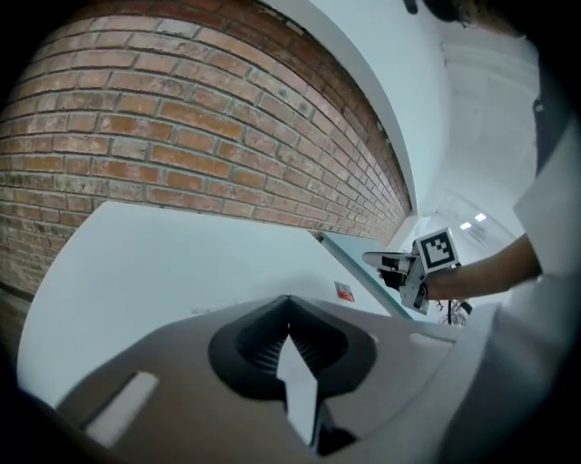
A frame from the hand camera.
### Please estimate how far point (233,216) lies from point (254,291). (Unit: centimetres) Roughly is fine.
30 cm.

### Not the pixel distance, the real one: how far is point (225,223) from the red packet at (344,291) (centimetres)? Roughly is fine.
43 cm.

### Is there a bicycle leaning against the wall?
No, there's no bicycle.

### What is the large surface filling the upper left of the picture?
A brick wall

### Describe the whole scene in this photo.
A wide-angle wrist camera looks past a dark gripper towards a white surface in front of a brick wall. On the right, a person's arm reaches in with a hand-held device that carries a black-and-white square marker. The room behind has white walls and bright ceiling lights.

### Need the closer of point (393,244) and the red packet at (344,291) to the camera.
The red packet at (344,291).

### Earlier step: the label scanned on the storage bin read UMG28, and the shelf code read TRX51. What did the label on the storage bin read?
The storage bin's label read UMG28.

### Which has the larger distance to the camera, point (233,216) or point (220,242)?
Point (233,216).

